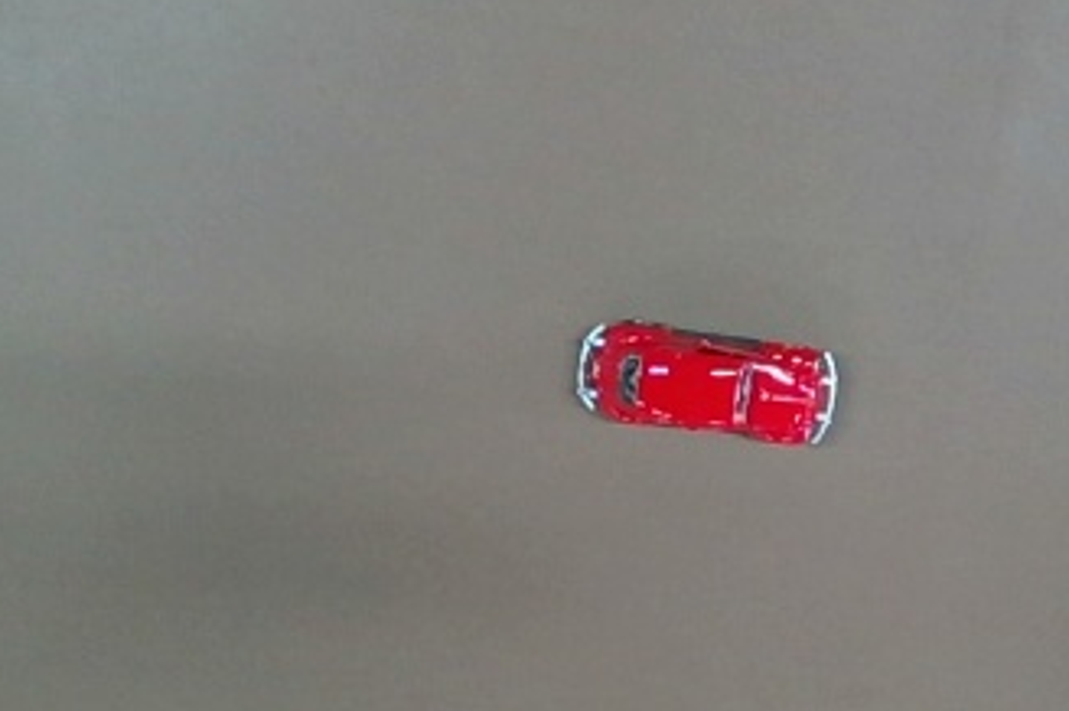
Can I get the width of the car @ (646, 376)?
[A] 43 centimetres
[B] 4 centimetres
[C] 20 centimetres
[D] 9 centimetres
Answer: [B] 4 centimetres
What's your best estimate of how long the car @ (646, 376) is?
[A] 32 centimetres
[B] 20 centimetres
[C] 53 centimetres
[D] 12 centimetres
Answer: [D] 12 centimetres
